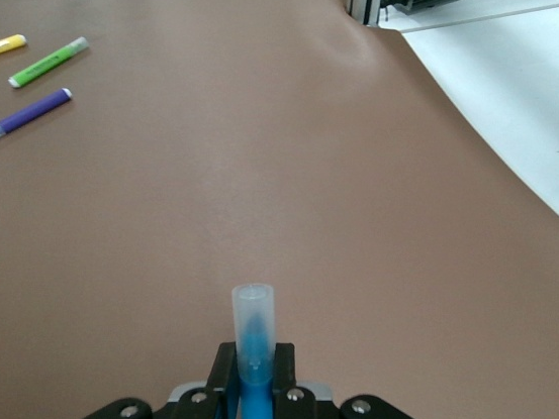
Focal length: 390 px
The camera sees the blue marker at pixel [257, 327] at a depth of 0.141m.
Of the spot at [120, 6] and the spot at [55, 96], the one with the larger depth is the spot at [120, 6].
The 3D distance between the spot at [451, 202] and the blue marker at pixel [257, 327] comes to 0.327m.
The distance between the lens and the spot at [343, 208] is 0.405m.
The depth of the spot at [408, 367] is 0.304m.
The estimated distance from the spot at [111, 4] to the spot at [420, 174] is 0.619m.
